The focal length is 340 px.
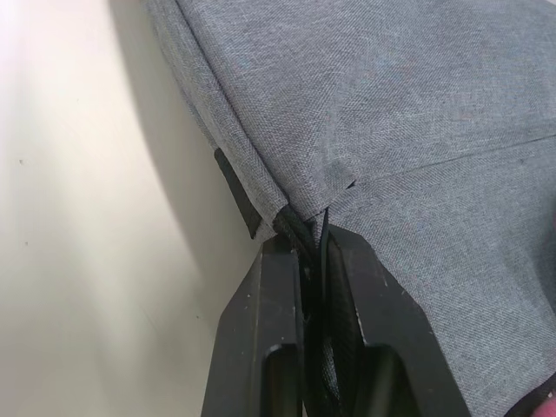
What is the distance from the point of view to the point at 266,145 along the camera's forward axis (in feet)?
0.288

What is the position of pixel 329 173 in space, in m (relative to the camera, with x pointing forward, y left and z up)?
(0.095, -0.014, 0.009)

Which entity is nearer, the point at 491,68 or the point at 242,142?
the point at 242,142

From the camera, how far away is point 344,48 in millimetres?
106

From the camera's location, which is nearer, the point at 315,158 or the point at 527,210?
the point at 315,158

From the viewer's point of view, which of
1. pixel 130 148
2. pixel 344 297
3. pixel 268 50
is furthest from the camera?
pixel 130 148

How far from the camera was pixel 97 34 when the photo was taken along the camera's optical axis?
14.3 cm

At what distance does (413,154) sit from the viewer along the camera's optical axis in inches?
4.63

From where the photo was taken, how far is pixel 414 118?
0.393ft

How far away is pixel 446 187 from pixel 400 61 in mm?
48

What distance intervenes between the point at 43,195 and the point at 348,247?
10.7 cm

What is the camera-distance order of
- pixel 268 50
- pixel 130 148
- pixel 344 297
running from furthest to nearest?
pixel 130 148, pixel 268 50, pixel 344 297

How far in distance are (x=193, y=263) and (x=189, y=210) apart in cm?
2.1

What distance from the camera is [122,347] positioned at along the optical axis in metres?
0.109

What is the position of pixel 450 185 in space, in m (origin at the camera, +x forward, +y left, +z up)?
(0.124, -0.062, 0.008)

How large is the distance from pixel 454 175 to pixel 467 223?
18 millimetres

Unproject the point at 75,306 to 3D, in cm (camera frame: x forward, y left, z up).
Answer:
(10.9, 6.5, -3.2)

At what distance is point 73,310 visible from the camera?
10.9 centimetres

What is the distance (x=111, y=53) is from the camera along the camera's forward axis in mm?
143

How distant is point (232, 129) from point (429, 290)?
75 millimetres

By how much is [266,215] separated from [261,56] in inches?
1.74

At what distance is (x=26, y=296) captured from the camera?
0.105 metres
